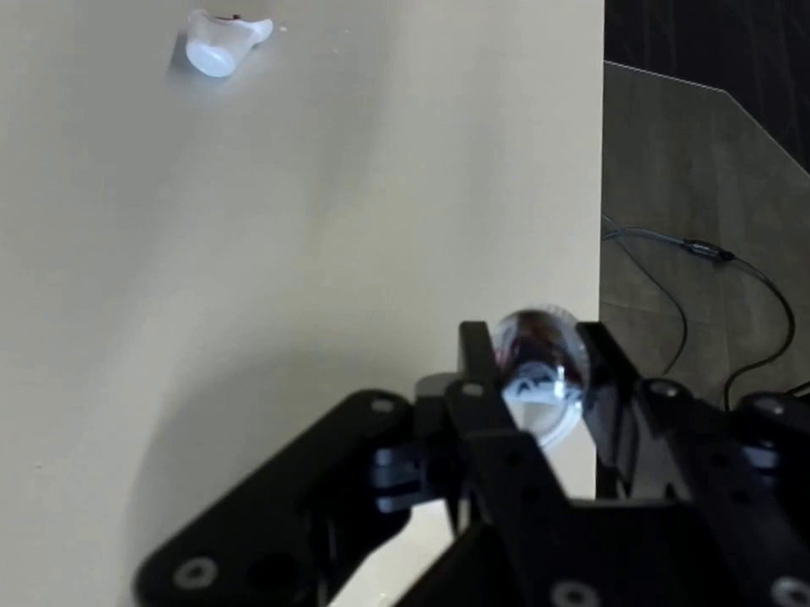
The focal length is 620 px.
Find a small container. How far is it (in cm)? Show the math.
Position in the image: (542, 357)
Opposite edges: (533, 308), (557, 443)
Apparent size = sqrt((557 - 533)^2 + (443 - 308)^2) = 137 px
True size ≈ 3.6 cm
Depth = focal length * true size / apparent size = 620 * 3.6 / 137 = 16.3 cm
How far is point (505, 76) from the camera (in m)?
0.400
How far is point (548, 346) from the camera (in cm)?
15.8
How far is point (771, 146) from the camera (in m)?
1.676
